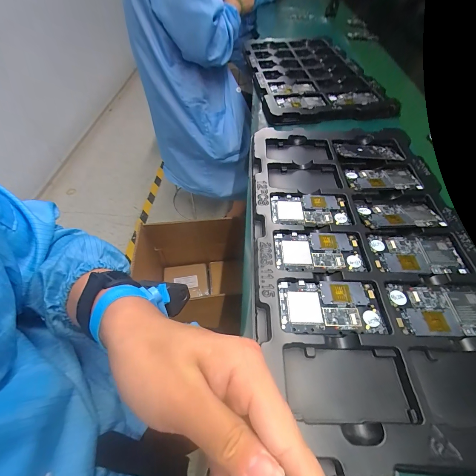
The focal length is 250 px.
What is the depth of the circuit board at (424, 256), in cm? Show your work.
Endpoints: (368, 237), (469, 272)
Actual size ≈ 15.9 cm
Size in the image = √((469 − 368)² + (272 − 237)²) = 107 px
Depth = focal length × actual size / size in the image = 250 × 15.9 / 107 = 37.1 cm
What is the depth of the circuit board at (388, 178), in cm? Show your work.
Endpoints: (346, 180), (418, 179)
Actual size ≈ 13.5 cm
Size in the image = √((418 − 346)² + (180 − 179)²) = 72 px
Depth = focal length × actual size / size in the image = 250 × 13.5 / 72 = 46.9 cm
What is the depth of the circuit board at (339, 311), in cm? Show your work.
Endpoints: (279, 307), (380, 310)
Actual size ≈ 13.1 cm
Size in the image = √((380 − 279)² + (310 − 307)²) = 101 px
Depth = focal length × actual size / size in the image = 250 × 13.1 / 101 = 32.4 cm
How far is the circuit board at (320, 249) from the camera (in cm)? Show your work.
Endpoints: (274, 251), (362, 252)
Actual size ≈ 13.2 cm
Size in the image = √((362 − 274)² + (252 − 251)²) = 88 px
Depth = focal length × actual size / size in the image = 250 × 13.2 / 88 = 37.5 cm
